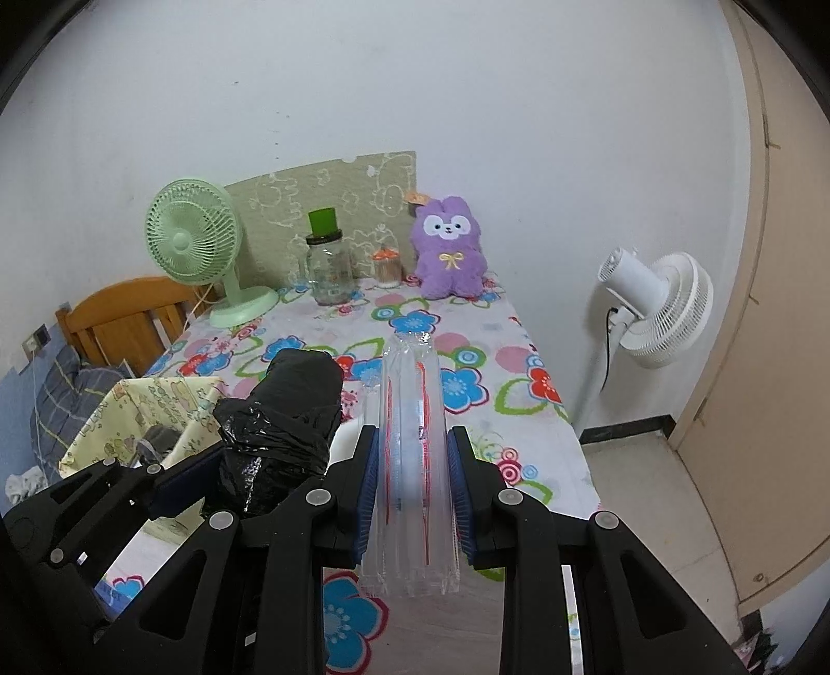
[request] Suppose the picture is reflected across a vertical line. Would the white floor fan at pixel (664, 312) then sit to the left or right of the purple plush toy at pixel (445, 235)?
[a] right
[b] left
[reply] b
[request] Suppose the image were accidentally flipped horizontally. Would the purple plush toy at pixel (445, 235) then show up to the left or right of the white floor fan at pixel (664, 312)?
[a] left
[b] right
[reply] b
